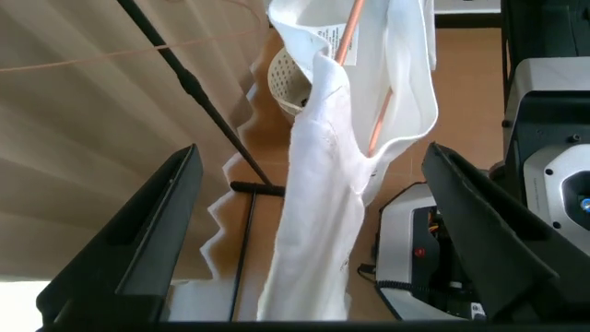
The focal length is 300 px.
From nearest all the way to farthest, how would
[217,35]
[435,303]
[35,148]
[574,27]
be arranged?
[574,27], [35,148], [435,303], [217,35]

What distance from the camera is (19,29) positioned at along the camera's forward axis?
1.550ft

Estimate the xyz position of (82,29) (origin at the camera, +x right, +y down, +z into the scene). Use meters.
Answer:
(-0.408, -0.265, 0.589)

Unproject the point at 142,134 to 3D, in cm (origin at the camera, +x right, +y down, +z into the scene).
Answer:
(-37.2, -7.5, 75.6)

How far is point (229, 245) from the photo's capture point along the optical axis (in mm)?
1245

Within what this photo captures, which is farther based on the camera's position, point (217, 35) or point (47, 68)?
point (217, 35)

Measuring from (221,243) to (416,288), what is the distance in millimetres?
756

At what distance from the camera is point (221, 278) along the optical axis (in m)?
1.202

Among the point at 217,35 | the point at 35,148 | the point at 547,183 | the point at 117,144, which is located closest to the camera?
the point at 547,183

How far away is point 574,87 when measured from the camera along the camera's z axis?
13.43 inches

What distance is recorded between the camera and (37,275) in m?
0.518

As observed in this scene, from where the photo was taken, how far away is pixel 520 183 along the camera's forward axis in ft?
1.131

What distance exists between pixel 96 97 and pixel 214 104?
0.573m

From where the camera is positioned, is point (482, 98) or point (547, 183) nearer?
point (547, 183)

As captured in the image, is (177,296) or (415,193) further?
(177,296)

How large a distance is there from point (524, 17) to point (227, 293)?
119.0cm

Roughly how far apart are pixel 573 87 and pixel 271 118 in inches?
46.40

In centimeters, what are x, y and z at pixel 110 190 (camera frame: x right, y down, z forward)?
(-40.0, 5.8, 66.5)

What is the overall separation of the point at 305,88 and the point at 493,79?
834 mm

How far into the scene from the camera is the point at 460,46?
55.65 inches

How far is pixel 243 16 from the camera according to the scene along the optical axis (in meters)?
1.280

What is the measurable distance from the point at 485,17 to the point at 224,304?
169.8 cm

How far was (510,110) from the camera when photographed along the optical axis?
384mm
